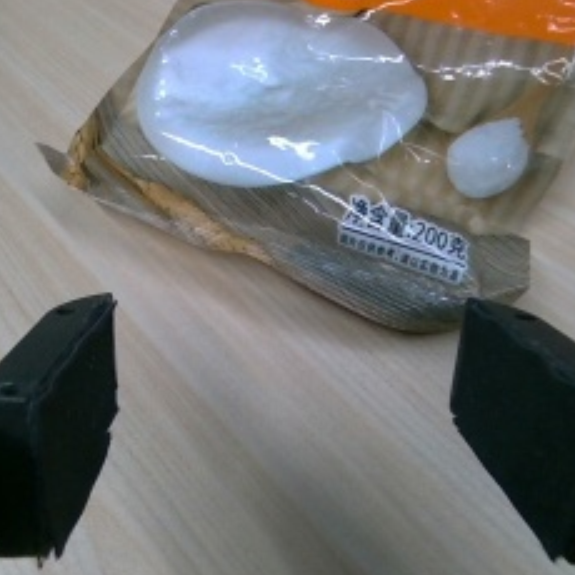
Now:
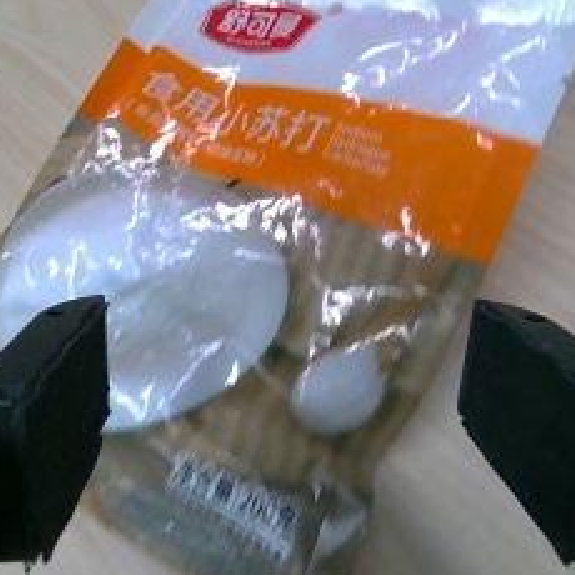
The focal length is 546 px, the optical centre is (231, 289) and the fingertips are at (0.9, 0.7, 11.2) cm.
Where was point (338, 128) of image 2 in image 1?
out of view
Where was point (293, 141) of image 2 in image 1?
out of view
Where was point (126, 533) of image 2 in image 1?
[293, 278]
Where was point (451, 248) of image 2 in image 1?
out of view
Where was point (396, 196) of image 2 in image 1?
[524, 15]
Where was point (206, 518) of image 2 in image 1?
[376, 258]
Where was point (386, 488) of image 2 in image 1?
[534, 247]
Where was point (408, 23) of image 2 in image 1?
out of view
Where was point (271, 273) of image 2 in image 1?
[407, 74]
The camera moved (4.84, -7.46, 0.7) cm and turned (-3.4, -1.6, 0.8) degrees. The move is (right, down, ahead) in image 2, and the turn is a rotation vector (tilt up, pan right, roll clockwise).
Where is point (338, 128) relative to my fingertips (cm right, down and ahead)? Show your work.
In image 1: out of view, so can't triangulate
Depth ~ 16.7 cm
Right of the camera = (x - centre x) * depth / focal length = (338 - 231) * 16.7 / 546 = 3.3 cm
Down from the camera = (y - centre y) * depth / focal length = (128 - 289) * 16.7 / 546 = -4.9 cm
From the fingertips = (right, down, depth) - fingertips = (3.3, -4.9, 16.7) - (0.9, 0.7, 11.2) = (2.4, -5.6, 5.5) cm
Is that point where the fingertips would close? no
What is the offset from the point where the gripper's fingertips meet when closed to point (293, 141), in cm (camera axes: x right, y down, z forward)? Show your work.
In image 1: out of view, so can't triangulate
Depth ~ 17.1 cm
Right of the camera = (x - centre x) * depth / focal length = (293 - 231) * 17.1 / 546 = 1.9 cm
Down from the camera = (y - centre y) * depth / focal length = (141 - 289) * 17.1 / 546 = -4.6 cm
From the fingertips = (right, down, depth) - fingertips = (1.9, -4.6, 17.1) - (0.9, 0.7, 11.2) = (1.0, -5.3, 5.9) cm
Is that point where the fingertips would close? no
